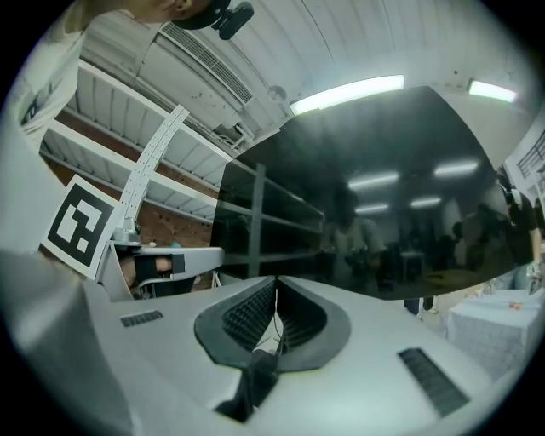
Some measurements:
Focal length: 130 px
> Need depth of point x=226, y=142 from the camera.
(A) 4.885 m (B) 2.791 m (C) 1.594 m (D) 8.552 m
(C) 1.594 m
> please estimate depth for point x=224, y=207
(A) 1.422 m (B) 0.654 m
(B) 0.654 m
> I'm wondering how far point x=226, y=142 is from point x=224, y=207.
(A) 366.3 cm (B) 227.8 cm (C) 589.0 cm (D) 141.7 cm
(D) 141.7 cm
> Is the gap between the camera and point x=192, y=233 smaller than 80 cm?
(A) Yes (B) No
(B) No
